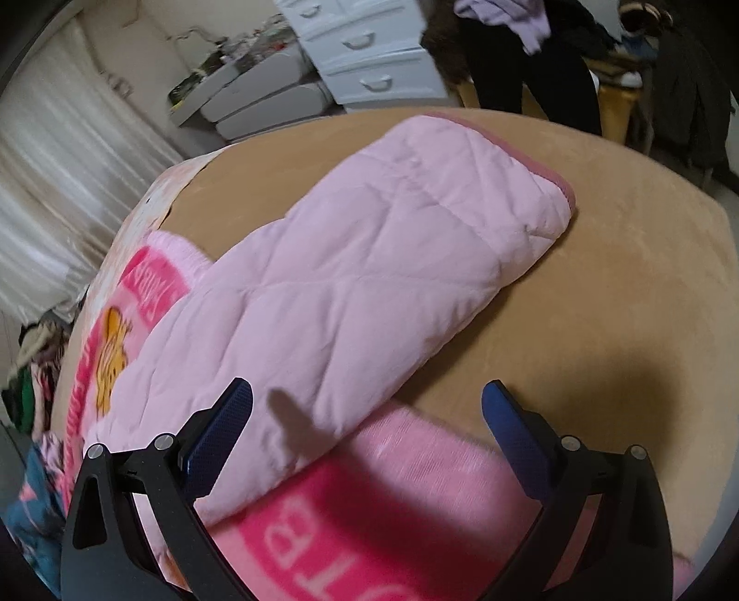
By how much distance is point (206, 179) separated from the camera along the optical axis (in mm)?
429

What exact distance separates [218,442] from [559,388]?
131 millimetres

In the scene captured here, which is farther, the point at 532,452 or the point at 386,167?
the point at 386,167

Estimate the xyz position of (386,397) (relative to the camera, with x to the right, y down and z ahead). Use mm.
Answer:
(8, 40, 115)

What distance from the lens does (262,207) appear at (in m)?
0.252

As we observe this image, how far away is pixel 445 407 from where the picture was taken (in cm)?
11.1

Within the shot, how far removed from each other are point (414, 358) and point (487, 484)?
0.060 meters

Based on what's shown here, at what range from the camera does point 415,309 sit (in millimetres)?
113

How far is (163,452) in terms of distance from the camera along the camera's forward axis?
0.056m

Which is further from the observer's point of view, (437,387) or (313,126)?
(313,126)

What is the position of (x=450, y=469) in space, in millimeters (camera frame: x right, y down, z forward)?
(32, 63, 92)

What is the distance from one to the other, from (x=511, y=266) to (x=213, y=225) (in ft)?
1.029

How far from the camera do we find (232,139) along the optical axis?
159.4 cm

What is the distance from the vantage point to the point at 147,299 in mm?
291

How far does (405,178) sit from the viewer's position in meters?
0.146

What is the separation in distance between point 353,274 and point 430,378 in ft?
0.190
